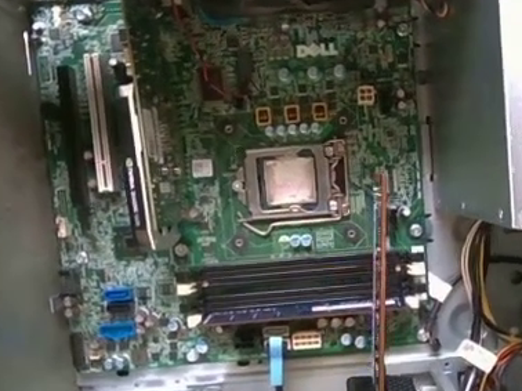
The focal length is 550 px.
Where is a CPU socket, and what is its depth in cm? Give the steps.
Location: (296, 181)
Endpoints: (244, 182), (345, 179)
Apparent size = √((345 - 244)² + (182 - 179)²) = 101 px
True size ≈ 6.6 cm
Depth = focal length × true size / apparent size = 550 × 6.6 / 101 = 35.9 cm
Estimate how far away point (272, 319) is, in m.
0.343
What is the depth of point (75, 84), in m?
0.348
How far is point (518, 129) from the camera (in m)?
0.222
